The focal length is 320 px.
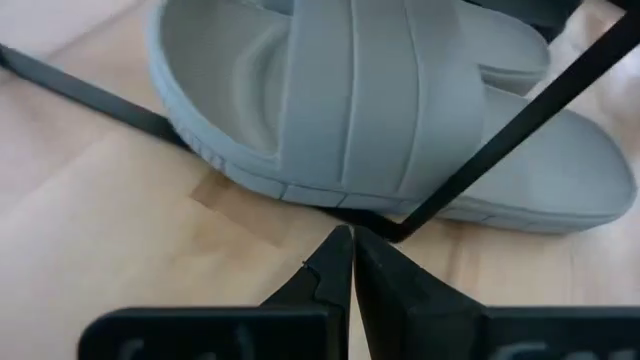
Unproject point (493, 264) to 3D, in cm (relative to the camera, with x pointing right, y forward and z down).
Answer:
(8.4, 15.8, 4.0)

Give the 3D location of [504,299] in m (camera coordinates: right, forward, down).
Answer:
(0.084, 0.149, 0.054)

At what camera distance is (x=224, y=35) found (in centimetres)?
15.8

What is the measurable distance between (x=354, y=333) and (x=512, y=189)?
10.2 cm

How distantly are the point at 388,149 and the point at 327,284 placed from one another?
66mm

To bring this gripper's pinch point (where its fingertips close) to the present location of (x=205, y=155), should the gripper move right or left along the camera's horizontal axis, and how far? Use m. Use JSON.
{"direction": "left", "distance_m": 0.056}

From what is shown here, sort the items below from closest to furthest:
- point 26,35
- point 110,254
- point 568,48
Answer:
point 110,254 → point 26,35 → point 568,48

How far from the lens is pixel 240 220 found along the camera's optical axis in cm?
13.4

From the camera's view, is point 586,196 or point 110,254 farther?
point 586,196

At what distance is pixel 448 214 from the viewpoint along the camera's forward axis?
151mm

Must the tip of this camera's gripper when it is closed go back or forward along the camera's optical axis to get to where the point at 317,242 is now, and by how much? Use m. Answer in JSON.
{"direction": "forward", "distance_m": 0.029}

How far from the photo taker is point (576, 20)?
366 millimetres

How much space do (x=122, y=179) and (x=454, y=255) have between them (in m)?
0.150

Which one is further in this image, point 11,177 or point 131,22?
point 131,22

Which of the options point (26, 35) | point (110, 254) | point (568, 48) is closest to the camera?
point (110, 254)

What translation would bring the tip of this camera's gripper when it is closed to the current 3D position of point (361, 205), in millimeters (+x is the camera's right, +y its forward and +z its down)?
(6, 23, -10)

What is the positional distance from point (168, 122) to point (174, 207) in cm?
4.3

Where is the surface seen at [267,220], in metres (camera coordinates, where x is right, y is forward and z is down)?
(-0.023, 0.137, 0.016)

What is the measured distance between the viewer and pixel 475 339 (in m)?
0.036

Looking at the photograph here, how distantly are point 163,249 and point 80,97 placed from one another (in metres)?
0.082

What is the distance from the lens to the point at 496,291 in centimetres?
15.0

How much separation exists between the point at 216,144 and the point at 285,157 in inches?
1.04

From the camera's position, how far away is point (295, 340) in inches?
1.41

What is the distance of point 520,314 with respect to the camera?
35mm

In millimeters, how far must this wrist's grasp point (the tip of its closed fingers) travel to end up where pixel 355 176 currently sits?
25

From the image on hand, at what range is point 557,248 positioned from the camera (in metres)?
0.176

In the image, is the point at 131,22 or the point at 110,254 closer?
the point at 110,254
